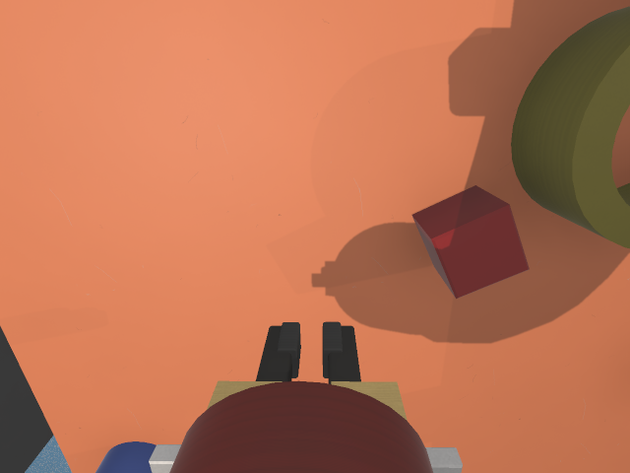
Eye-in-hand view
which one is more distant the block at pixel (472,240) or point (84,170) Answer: My answer is point (84,170).
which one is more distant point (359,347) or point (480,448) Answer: My answer is point (480,448).
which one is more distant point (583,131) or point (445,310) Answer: My answer is point (445,310).
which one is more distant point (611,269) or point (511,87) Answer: My answer is point (611,269).
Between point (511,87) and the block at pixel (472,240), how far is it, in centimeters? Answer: About 8.3 centimeters.
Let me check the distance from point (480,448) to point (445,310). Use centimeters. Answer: They're about 14.6 centimeters apart.
